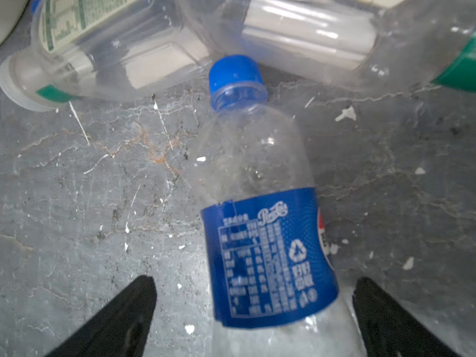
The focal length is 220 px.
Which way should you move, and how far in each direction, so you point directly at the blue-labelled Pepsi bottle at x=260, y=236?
0.003 m right and 0.029 m up
